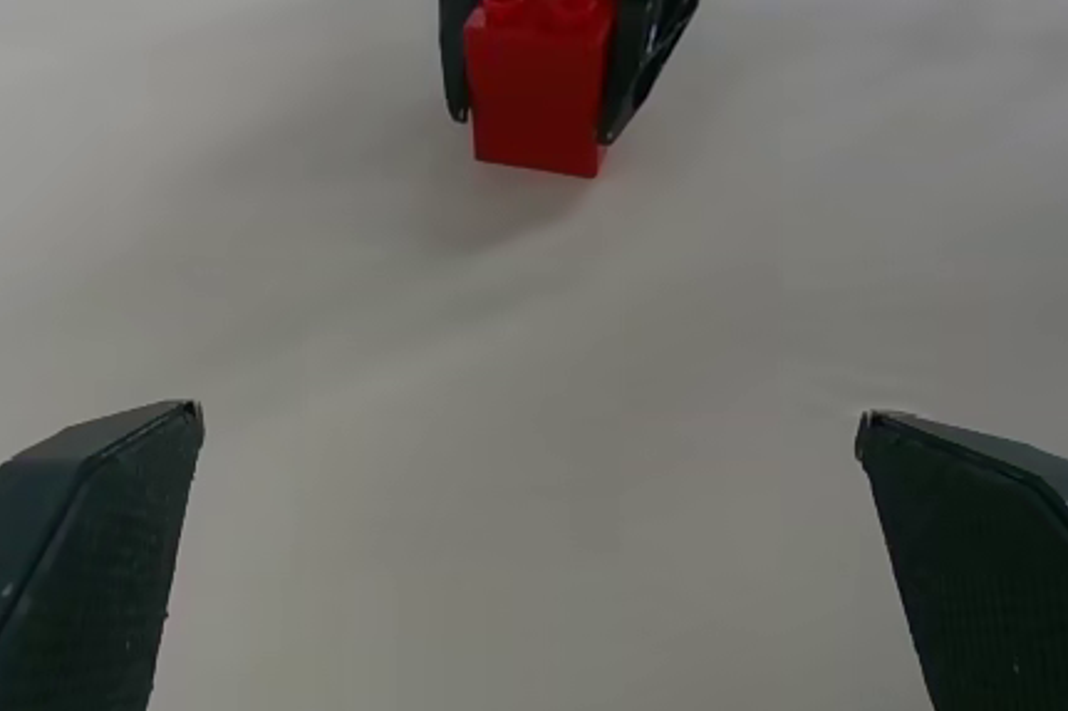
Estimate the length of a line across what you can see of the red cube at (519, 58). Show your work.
True size ≈ 3.4 cm
Endpoints: (464, 52), (606, 68)
Apparent size = √((606 − 464)² + (68 − 52)²) = 143 px
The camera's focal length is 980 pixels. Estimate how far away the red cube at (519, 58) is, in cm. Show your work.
Depth = focal length × true size ÷ apparent size = 980 × 3.4 ÷ 143 = 23.3 cm
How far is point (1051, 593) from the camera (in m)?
0.070
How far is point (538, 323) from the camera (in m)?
0.211
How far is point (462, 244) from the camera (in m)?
0.230
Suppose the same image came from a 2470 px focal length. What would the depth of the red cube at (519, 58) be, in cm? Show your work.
Depth = focal length × true size ÷ apparent size = 2470 × 3.4 ÷ 143 = 58.7 cm
